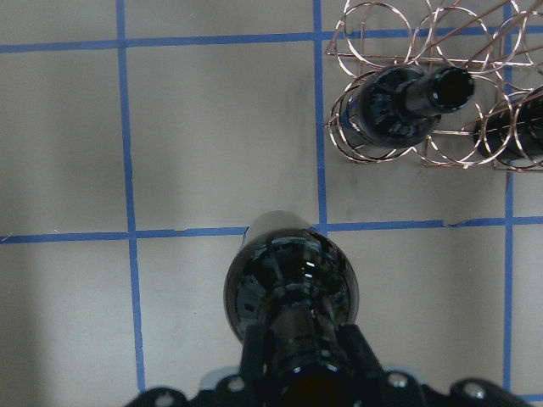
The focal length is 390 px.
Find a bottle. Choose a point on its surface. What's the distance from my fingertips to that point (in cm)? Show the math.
Where the fingertips would meet: at (303, 348), depth ≈ 16.0 cm
Bottle: at (400, 103), depth ≈ 29.3 cm
Forward = object depth - fingertip depth = 29.3 - 16.0 = 13.3 cm
Right of the fingertips ≈ 8.2 cm
Down from the fingertips ≈ -13.3 cm
Distance = sqrt(forward^2 + right^2 + down^2) = sqrt(13.3^2 + 8.2^2 + (-13.3)^2) = 20.5 cm
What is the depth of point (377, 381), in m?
0.112
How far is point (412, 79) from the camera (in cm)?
29.3
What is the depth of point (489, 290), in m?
0.506
